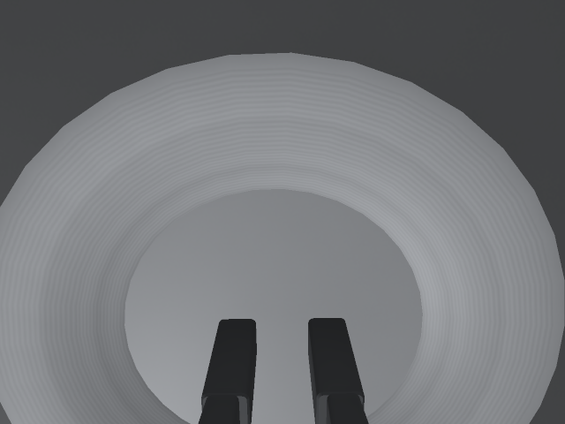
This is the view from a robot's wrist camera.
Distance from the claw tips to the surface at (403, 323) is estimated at 4 cm.
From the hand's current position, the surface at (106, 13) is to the left.
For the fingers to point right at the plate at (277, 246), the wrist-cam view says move up.
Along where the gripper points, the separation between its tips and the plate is 1 cm.
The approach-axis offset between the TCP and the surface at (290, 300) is 1 cm.
